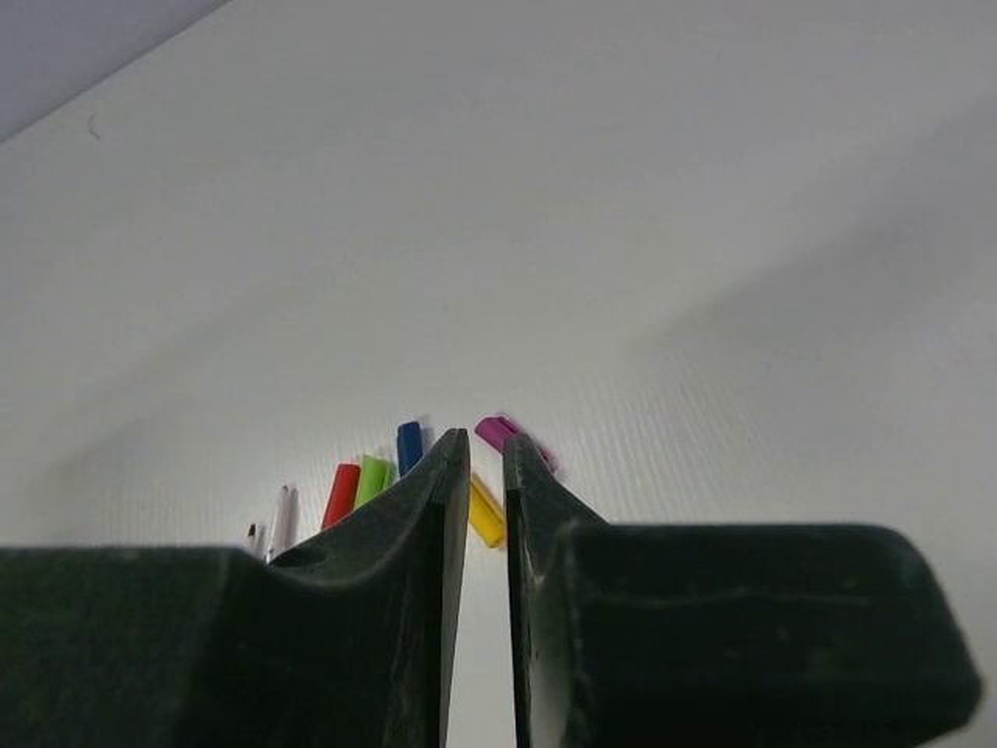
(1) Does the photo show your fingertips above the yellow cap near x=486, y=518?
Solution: Yes
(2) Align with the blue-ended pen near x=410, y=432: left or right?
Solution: Left
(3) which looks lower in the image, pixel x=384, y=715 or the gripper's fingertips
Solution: Pixel x=384, y=715
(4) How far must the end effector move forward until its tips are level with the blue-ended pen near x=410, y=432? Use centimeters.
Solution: 8.8 cm
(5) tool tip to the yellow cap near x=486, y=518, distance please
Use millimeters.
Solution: 142 mm
